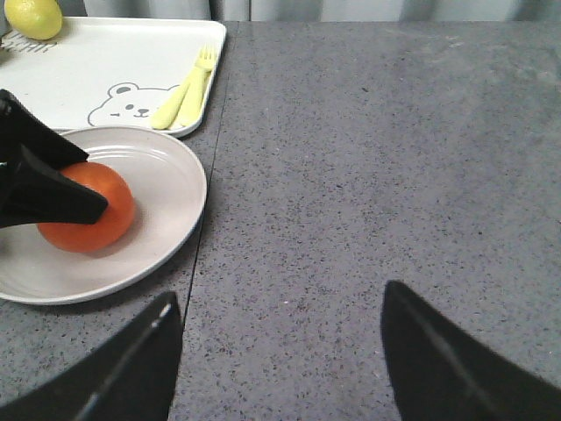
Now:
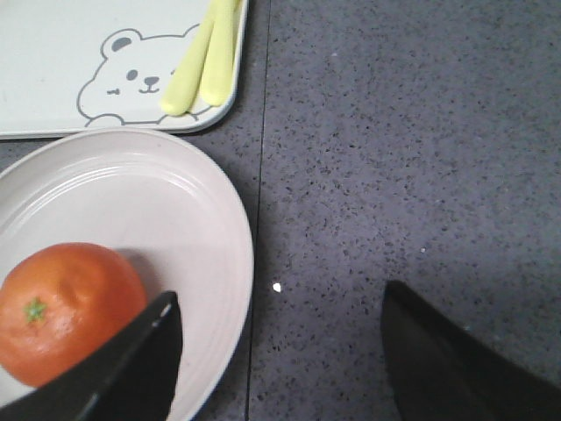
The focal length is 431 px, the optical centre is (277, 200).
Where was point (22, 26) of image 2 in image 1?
[48, 73]
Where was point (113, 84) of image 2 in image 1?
[115, 111]
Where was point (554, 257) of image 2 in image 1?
[384, 210]
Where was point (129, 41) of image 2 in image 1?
[129, 89]
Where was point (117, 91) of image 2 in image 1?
[118, 114]
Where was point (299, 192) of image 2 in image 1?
[238, 174]
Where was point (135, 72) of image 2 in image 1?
[132, 105]
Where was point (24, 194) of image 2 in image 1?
hidden
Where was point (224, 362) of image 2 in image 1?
[184, 236]
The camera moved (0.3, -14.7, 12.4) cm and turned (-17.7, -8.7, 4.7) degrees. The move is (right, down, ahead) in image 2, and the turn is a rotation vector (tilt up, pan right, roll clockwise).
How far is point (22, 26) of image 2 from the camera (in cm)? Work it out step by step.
In image 1: (48, 73)
Lens distortion: small
Corrected for the turn = (48, 73) rotated by (17.7, 8.7, -4.7) degrees = (85, -56)
Parallax in y = -56 - 26 = -82 px
Pixels from centre = -56 - 200 = -256 px
Depth = (focal length · move down - pixels from centre · move ahead) / parallax = (431 · (-14.7) - (-256) · 12.4) / (-82) = (-6335.7 - (-3174.4)) / (-82) = -3161.3 / (-82) = 38.6 cm
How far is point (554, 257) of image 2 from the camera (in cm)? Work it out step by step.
In image 1: (384, 210)
Lens distortion: small
Corrected for the turn = (384, 210) rotated by (17.7, 8.7, -4.7) degrees = (459, 57)
Parallax in y = 57 - 257 = -200 px
Pixels from centre = 57 - 200 = -143 px
Depth = (focal length · move down - pixels from centre · move ahead) / parallax = (431 · (-14.7) - (-143) · 12.4) / (-200) = (-6335.7 - (-1773.2)) / (-200) = -4562.5 / (-200) = 22.8 cm
